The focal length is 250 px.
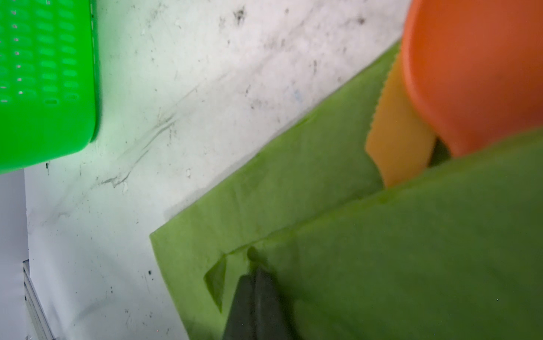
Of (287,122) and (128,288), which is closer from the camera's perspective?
(287,122)

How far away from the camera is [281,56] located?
84mm

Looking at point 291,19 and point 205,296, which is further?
point 205,296

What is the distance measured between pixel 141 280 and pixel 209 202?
98 mm

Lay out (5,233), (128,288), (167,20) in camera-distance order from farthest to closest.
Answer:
(5,233)
(128,288)
(167,20)

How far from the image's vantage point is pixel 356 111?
7.0 centimetres

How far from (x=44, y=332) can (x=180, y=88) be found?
500 mm

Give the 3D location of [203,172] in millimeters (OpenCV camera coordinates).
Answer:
(-33, 1, 117)

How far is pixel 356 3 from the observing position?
6.8cm

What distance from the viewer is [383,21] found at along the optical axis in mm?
65

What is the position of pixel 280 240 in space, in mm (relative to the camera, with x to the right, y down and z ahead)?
(3, 22, 90)

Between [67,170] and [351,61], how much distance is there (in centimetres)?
29.7

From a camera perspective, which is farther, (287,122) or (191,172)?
(191,172)

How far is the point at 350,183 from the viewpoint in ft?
0.24

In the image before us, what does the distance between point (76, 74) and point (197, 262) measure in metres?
0.15

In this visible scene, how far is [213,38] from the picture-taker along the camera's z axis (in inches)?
3.97

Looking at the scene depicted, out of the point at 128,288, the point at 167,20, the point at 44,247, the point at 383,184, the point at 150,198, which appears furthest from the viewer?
the point at 44,247

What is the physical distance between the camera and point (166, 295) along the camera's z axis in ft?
0.50

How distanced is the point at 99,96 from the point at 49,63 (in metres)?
0.04

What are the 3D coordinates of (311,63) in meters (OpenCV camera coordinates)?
(0.013, -0.032, 0.078)

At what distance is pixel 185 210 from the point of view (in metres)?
0.13

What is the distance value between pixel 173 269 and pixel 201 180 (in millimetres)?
56

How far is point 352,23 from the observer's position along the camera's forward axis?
70 mm
